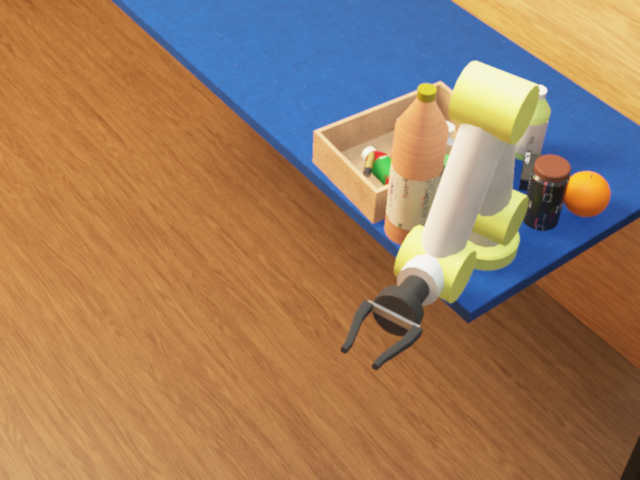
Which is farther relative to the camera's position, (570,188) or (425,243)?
(570,188)

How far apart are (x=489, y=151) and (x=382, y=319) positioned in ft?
0.98

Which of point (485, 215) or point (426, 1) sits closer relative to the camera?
point (485, 215)

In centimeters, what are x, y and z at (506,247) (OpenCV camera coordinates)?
(32.1, 1.3, 175.9)

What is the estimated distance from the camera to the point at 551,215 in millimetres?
1807

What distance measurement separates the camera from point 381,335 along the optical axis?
2.51 metres

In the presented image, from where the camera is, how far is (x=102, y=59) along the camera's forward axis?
327.6cm

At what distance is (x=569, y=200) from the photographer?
1836mm

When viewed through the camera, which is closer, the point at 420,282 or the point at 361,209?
the point at 420,282

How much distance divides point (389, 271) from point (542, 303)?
0.40 meters

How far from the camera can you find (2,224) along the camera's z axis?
2738 mm

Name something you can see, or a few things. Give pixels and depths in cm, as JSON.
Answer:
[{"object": "bottle", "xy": [415, 164], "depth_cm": 166.8}]

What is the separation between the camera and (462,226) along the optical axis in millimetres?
1576

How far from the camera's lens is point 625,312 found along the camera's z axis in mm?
2411

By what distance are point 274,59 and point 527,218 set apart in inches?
26.85

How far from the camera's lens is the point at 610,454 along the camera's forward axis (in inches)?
90.02

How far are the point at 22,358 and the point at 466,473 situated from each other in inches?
42.02

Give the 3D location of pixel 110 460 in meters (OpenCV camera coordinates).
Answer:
(-0.458, 0.482, 2.237)
